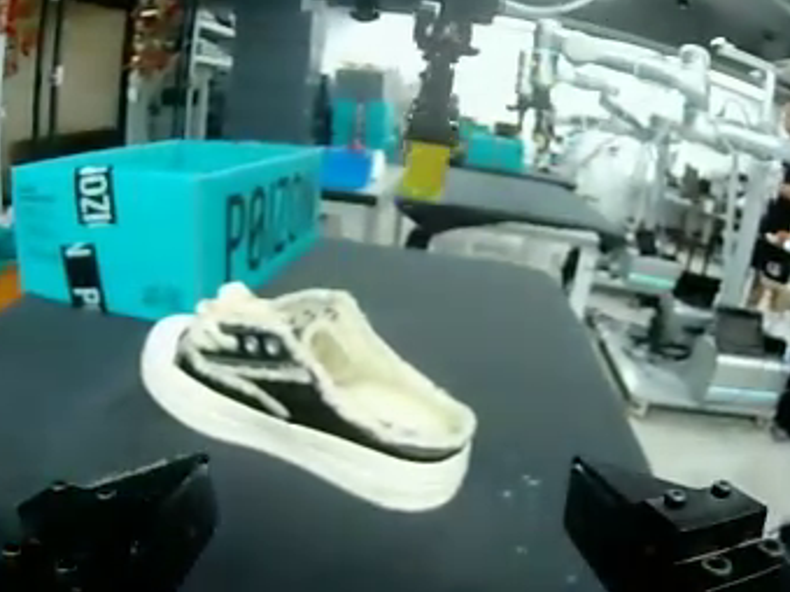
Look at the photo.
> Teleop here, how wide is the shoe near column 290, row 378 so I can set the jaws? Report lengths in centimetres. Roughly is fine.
12
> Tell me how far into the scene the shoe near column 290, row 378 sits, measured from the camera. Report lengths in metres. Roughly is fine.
0.28
